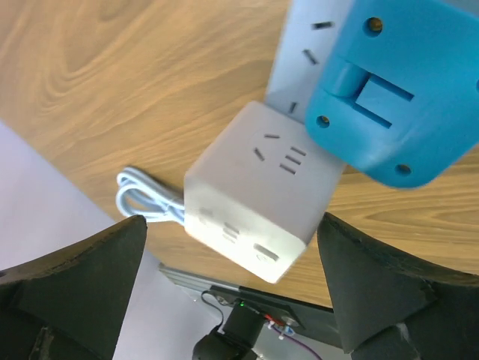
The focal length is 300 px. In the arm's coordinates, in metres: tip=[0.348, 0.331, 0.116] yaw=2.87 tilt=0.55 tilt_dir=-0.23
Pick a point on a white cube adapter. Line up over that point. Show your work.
White cube adapter: pixel (260, 187)
Where the gripper would land: (230, 220)
Offset right in the picture ≈ 0.013 m
Offset up in the picture ≈ 0.031 m
Picture right, in the arm's axes = (cos(yaw), sin(yaw)) = (cos(2.87), sin(2.87)) = (-0.963, 0.268)
Picture up, in the arm's axes = (-sin(yaw), cos(yaw)) = (-0.268, -0.963)
Move = offset right × picture right + offset up × picture up = 0.013 × (-0.963, 0.268) + 0.031 × (-0.268, -0.963) = (-0.021, -0.026) m
Target = tip + move = (0.348, 0.331) + (-0.021, -0.026) = (0.327, 0.305) m
Length of the move = √((-0.021)² + (-0.026)²) = 0.033 m
Lined up already (within 0.02 m)? 0.033 ≥ 0.02, so no
